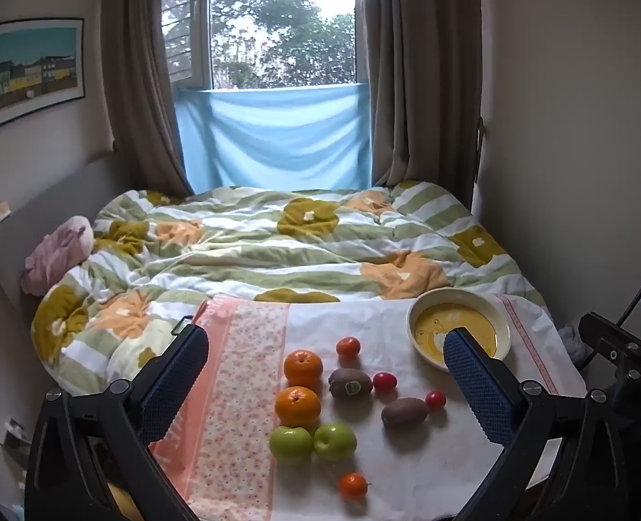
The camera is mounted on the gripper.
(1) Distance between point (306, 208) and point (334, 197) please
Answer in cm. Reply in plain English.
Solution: The straight-line distance between point (306, 208) and point (334, 197) is 27.1 centimeters.
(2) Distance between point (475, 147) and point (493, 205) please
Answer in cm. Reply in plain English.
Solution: The straight-line distance between point (475, 147) and point (493, 205) is 33.4 centimeters.
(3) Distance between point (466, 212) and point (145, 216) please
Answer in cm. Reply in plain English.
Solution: The straight-line distance between point (466, 212) and point (145, 216) is 150.6 centimeters.
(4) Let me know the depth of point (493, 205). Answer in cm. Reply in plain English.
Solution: From the lens, point (493, 205) is about 123.5 centimeters away.
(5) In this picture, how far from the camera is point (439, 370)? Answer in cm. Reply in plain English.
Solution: From the lens, point (439, 370) is about 39.5 centimeters away.
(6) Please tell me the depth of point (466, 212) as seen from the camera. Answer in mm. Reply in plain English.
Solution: The distance from the camera to point (466, 212) is 1104 millimeters.
